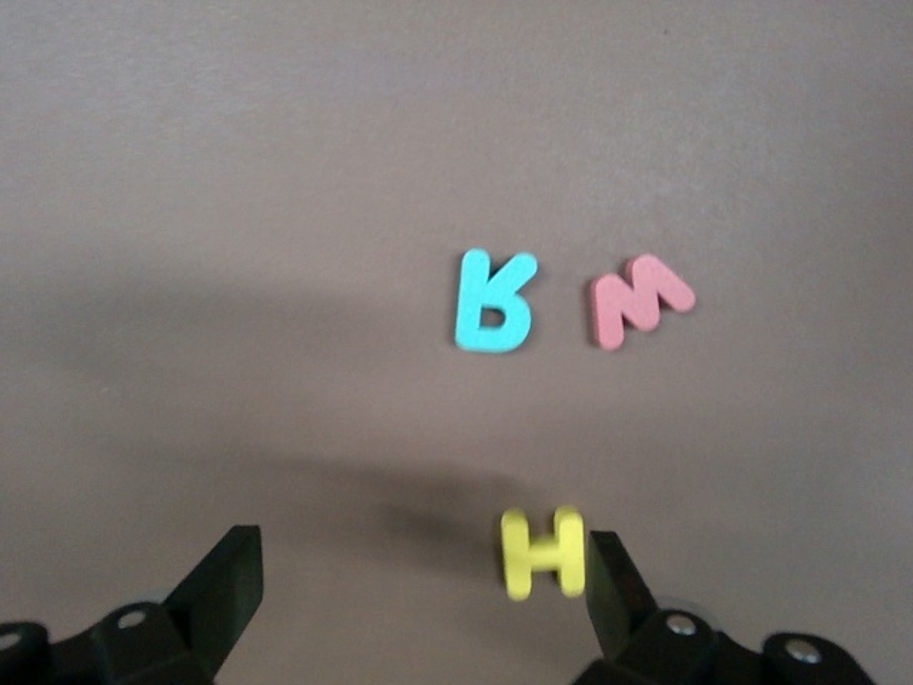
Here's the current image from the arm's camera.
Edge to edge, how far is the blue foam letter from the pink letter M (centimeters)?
2 centimetres.
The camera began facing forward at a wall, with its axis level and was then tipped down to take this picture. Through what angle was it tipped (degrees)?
81 degrees.
